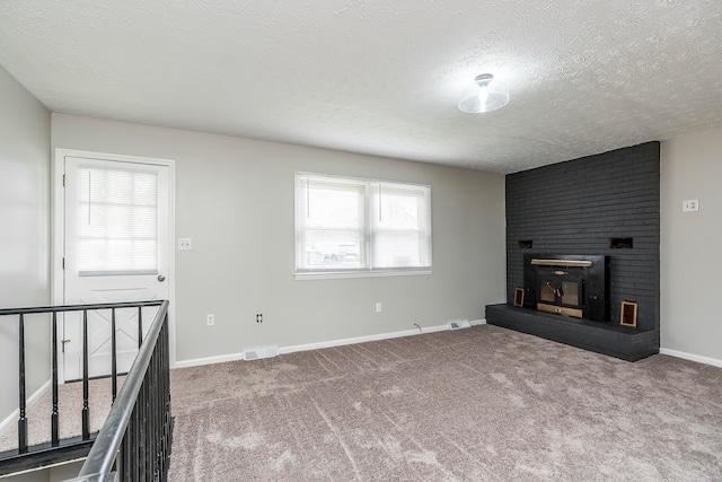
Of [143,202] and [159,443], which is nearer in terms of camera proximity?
[159,443]

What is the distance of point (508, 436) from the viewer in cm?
225

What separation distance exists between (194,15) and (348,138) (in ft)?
7.12

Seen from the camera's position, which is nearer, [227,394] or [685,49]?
[685,49]

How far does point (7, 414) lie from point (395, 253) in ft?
12.6

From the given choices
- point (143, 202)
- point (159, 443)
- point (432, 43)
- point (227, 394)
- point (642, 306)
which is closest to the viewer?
point (159, 443)

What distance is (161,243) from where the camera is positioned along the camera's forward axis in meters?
3.52

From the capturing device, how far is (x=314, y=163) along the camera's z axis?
4270mm

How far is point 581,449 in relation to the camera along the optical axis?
6.90 ft

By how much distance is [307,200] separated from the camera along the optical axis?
4234 mm

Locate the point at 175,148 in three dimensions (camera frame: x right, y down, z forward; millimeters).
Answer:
(-1859, -927, 3588)

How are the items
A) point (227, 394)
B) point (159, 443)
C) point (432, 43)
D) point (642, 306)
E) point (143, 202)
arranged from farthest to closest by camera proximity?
point (642, 306), point (143, 202), point (227, 394), point (432, 43), point (159, 443)

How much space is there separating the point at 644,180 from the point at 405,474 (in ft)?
13.8

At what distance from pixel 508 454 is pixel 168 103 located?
3492 millimetres

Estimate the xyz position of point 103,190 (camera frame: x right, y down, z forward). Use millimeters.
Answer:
(-2371, -467, 3295)

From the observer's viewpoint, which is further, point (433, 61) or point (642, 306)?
point (642, 306)

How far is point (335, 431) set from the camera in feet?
7.61

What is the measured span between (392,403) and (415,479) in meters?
0.87

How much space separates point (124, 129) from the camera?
339 centimetres

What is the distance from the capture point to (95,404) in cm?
275

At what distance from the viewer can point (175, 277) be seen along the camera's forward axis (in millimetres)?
3557

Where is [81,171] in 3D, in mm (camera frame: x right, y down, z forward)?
(-2517, -630, 3229)

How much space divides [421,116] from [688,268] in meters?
3.34
